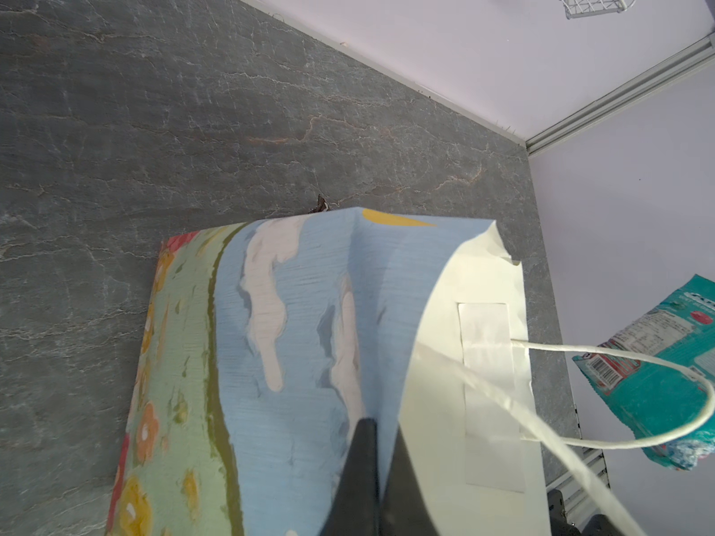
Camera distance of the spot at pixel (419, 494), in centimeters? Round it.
7
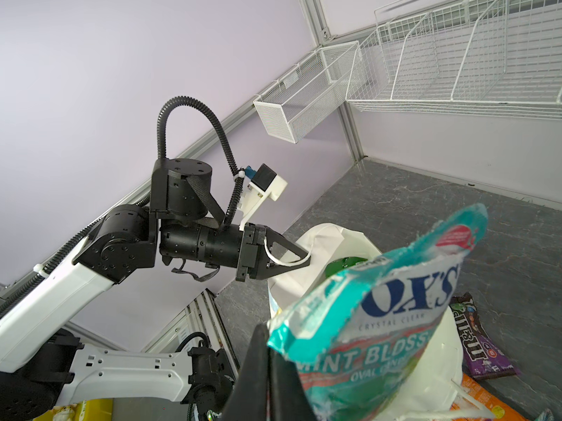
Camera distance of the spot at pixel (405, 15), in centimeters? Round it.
50
